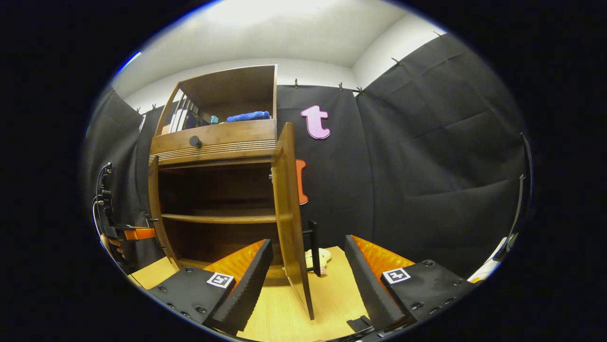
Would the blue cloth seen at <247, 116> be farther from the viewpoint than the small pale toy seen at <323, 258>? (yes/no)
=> No
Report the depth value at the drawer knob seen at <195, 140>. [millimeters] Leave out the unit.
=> 415
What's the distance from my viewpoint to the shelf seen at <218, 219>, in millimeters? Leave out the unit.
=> 468
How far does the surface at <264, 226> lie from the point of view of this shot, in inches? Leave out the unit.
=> 30.9
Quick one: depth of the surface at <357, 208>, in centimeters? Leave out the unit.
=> 95.8
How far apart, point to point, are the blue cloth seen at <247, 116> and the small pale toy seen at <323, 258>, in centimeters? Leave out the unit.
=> 84.6
